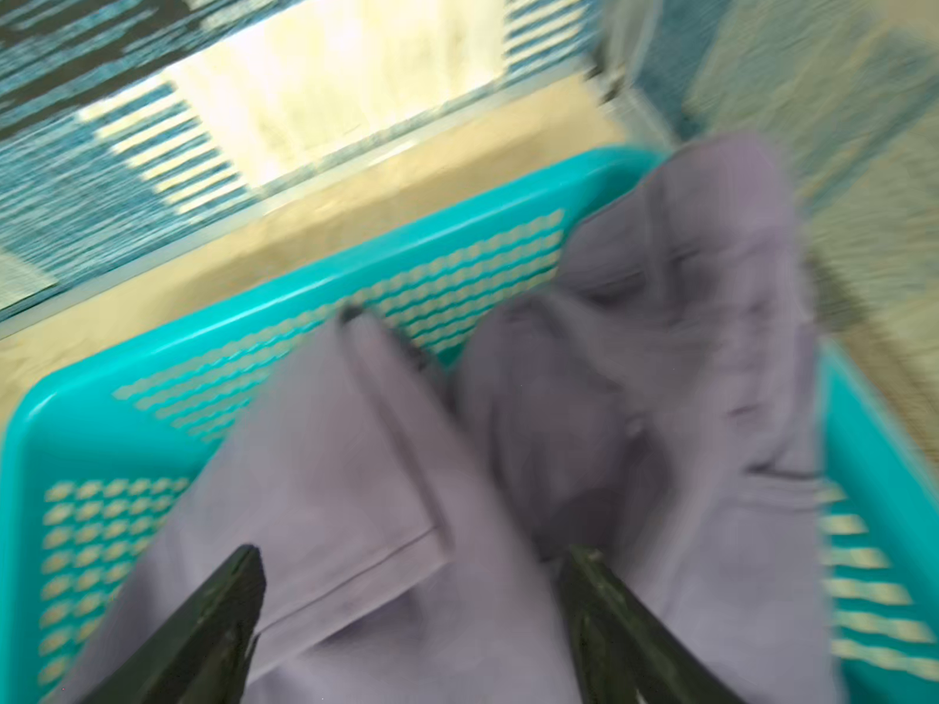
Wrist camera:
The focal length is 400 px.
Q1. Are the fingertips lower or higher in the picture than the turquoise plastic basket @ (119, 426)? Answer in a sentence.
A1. The fingertips are lower in the picture.

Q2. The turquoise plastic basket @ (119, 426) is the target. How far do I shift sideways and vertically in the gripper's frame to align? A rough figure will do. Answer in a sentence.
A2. Move 7 inches left and 2 inches down.

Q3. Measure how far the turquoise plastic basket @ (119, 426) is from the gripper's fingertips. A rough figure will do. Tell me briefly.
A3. Approximately 8 inches.

